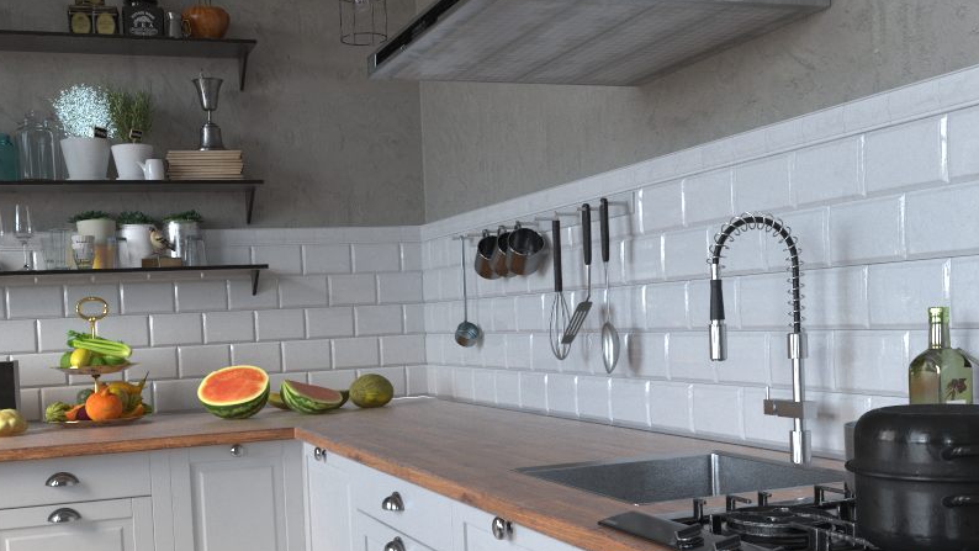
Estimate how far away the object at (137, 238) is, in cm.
387.3
